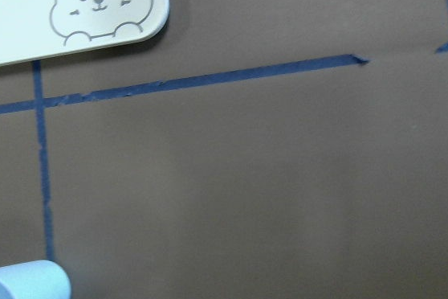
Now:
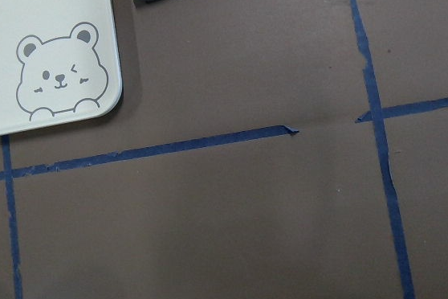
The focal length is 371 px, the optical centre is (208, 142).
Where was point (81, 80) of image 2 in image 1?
[122, 2]
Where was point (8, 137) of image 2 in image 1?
[39, 64]
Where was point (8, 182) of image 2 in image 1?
[39, 112]
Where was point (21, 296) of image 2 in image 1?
[50, 235]
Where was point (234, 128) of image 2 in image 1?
[294, 57]
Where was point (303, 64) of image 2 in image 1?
out of view
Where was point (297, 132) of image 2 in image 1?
[367, 62]
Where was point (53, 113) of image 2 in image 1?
[90, 38]
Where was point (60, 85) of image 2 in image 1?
[99, 7]
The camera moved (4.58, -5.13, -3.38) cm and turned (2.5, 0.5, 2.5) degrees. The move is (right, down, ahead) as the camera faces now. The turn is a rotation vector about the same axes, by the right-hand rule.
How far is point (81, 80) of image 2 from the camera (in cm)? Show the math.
Same point in image 1: (122, 2)
Lens distortion: small
Corrected for the turn = (122, 2) rotated by (-2.5, -0.5, -2.5) degrees = (114, 24)
Disparity in y = 24 - 80 = -56 px
Pixels from centre = 24 - 142 = -118 px
Depth = (focal length * move down - pixels from centre * move ahead) / disparity = (371 * (-5.13) - (-118) * (-3.38)) / (-56) = (-1903.23 - 398.84) / (-56) = -2302.07 / (-56) = 41.1 cm
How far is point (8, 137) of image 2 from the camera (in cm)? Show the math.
Same point in image 1: (39, 64)
Lens distortion: small
Corrected for the turn = (39, 64) rotated by (-2.5, -0.5, -2.5) degrees = (34, 88)
Disparity in y = 88 - 137 = -49 px
Pixels from centre = 88 - 142 = -54 px
Depth = (focal length * move down - pixels from centre * move ahead) / disparity = (371 * (-5.13) - (-54) * (-3.38)) / (-49) = (-1903.23 - 182.52) / (-49) = -2085.75 / (-49) = 42.6 cm
